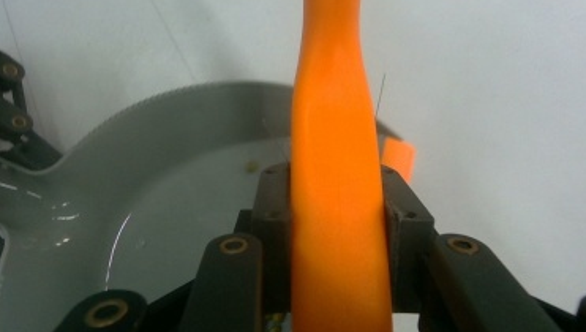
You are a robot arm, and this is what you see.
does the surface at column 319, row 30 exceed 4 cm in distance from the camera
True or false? True
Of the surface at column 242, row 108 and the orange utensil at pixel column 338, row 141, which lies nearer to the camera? The orange utensil at pixel column 338, row 141
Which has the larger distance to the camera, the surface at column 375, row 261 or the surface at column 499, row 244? The surface at column 499, row 244
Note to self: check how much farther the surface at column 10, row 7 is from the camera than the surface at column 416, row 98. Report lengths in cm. 5.1 cm
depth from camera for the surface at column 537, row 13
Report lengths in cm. 20.7 cm
